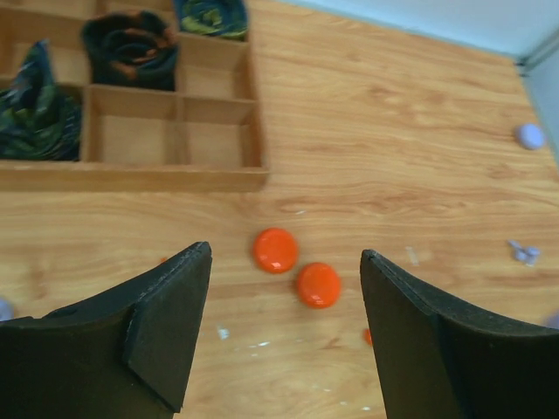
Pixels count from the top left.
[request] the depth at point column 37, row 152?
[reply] Roughly 27.8 centimeters from the viewpoint.
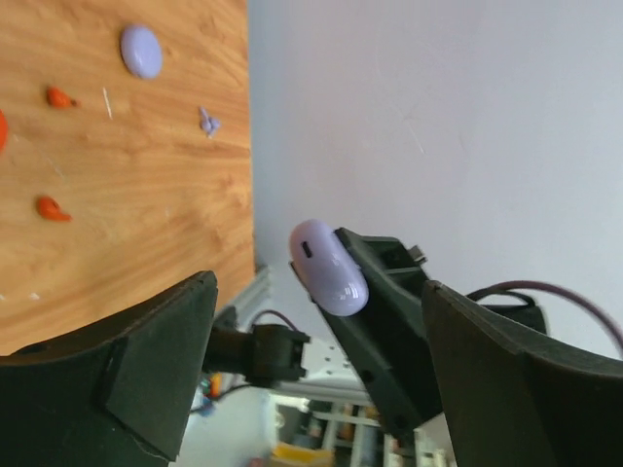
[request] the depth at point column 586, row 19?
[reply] Roughly 65.7 centimeters from the viewpoint.
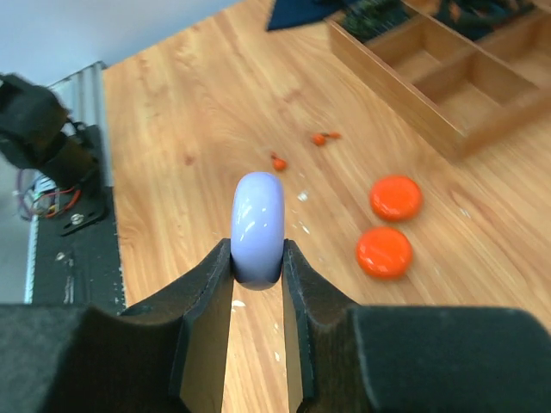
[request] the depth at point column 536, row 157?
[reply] Roughly 32.1 centimeters from the viewpoint.
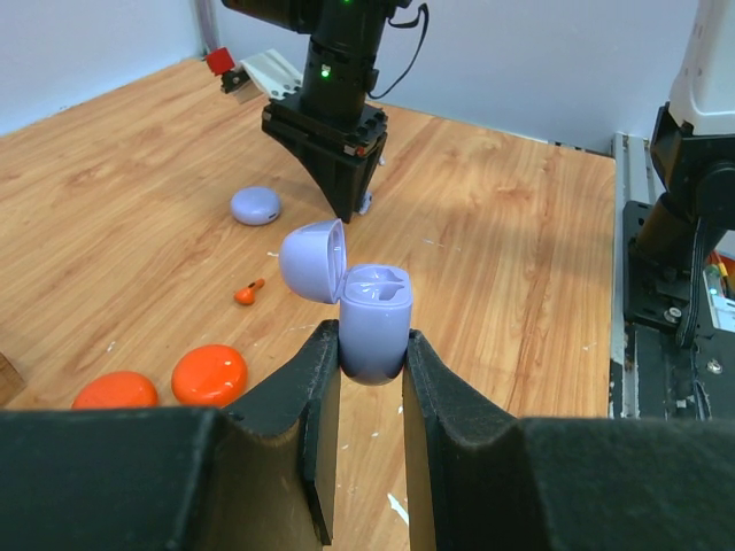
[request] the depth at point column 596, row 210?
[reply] Roughly 51.2 centimeters from the viewpoint.
